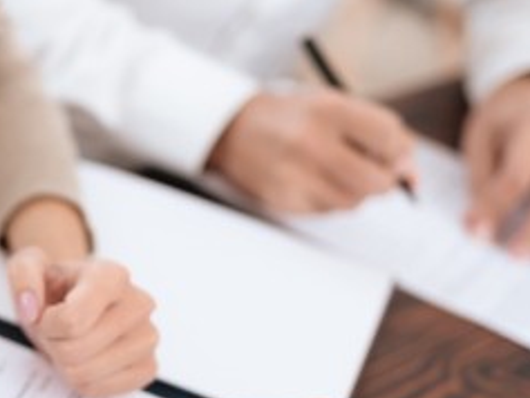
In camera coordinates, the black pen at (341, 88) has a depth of 108.9 cm.
